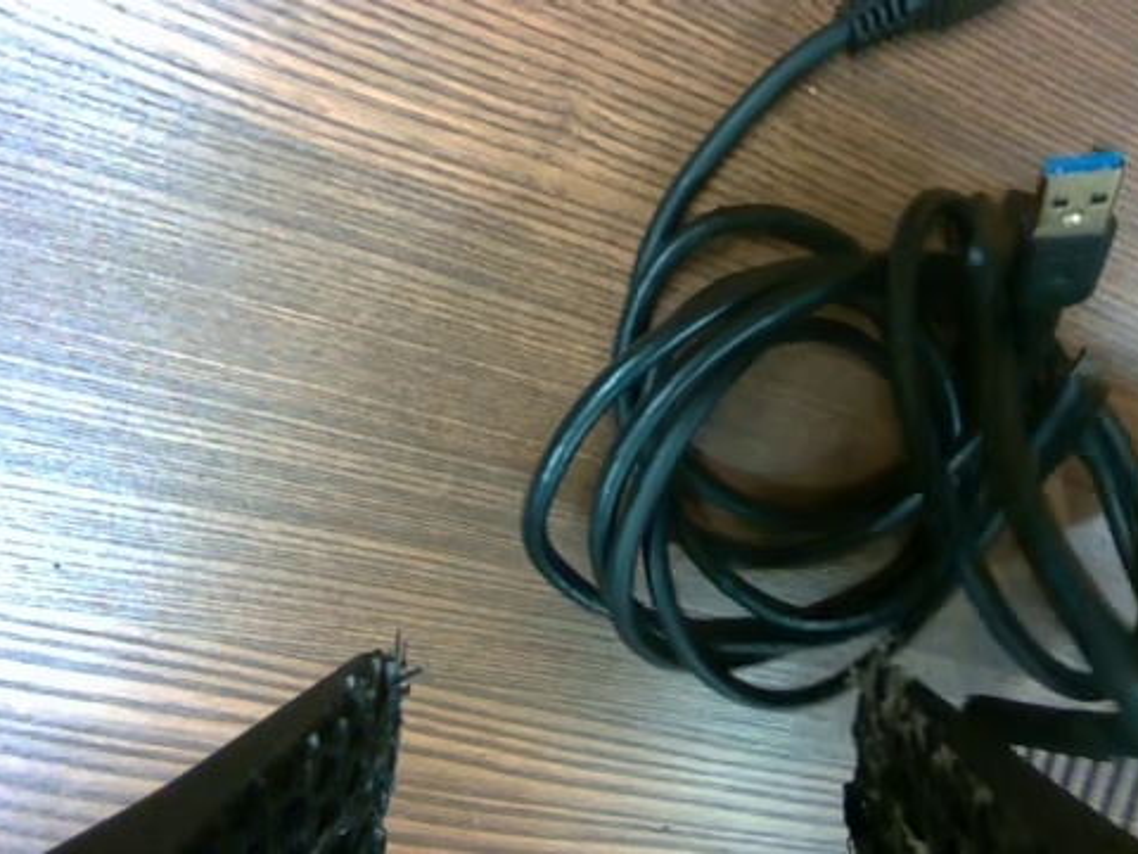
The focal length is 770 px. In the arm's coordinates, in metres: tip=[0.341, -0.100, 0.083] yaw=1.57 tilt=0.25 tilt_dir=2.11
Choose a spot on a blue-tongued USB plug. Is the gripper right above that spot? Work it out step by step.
Blue-tongued USB plug: pixel (1077, 219)
Going straight down, the gripper lands at: (556, 463)
Offset right in the image: about 0.095 m
Offset up in the image: about 0.055 m
Image right, in the arm's axes = (cos(yaw), sin(yaw)) = (cos(1.57), sin(1.57)) = (0.001, 1.000)
Image up, in the arm's axes = (-sin(yaw), cos(yaw)) = (-1.000, 0.001)
Move = offset right * image right + offset up * image up = 0.095 * (0.001, 1.000) + 0.055 * (-1.000, 0.001) = (-0.055, 0.095) m
New position = tip + move = (0.341, -0.100) + (-0.055, 0.095) = (0.286, -0.005) m
Length of the move = sqrt((-0.055)^2 + 0.095^2) = 0.110 m
Lined up (within 0.02 m)? 0.110 >= 0.02, so no
